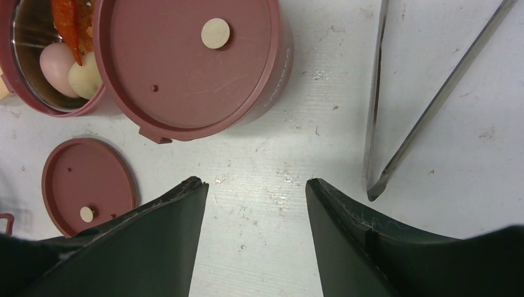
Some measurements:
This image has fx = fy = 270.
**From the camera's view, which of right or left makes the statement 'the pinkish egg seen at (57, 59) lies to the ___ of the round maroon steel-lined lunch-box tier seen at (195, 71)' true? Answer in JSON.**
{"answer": "left"}

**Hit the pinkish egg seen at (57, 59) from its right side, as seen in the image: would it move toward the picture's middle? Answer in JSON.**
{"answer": "no"}

